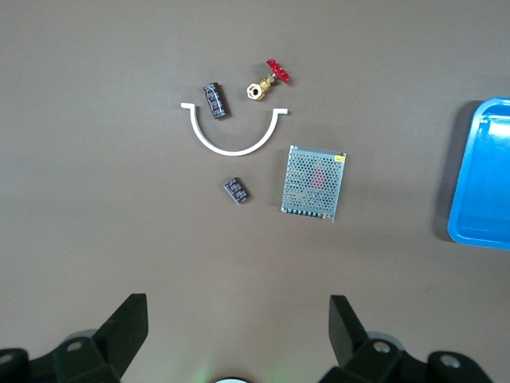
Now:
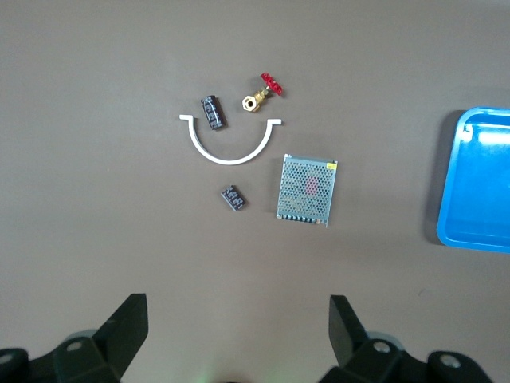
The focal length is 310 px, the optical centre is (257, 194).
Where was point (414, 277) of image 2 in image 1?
[423, 274]
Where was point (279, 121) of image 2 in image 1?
[285, 111]
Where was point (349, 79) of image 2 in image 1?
[360, 66]
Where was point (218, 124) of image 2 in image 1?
[221, 113]
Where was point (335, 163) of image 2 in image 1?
[343, 156]
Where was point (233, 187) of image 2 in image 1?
[237, 180]
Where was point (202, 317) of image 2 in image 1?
[203, 313]
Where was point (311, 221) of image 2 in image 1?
[317, 215]
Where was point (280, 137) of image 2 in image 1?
[285, 127]
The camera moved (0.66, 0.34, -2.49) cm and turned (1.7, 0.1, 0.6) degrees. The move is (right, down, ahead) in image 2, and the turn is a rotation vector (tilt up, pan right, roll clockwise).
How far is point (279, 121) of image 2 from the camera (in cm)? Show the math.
Match in image 1: (285, 111)
Lens distortion: small
Corrected for the turn = (285, 111) rotated by (-1.7, -0.1, -0.6) degrees = (283, 121)
Disparity in x = 283 − 279 = 4 px, too small to triangulate
Depth ≈ 58.8 cm
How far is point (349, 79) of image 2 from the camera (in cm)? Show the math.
Match in image 1: (360, 66)
Lens distortion: small
Corrected for the turn = (360, 66) rotated by (-1.7, -0.1, -0.6) degrees = (357, 76)
Disparity in x = 357 − 349 = 8 px, too small to triangulate
Depth ≈ 58.9 cm
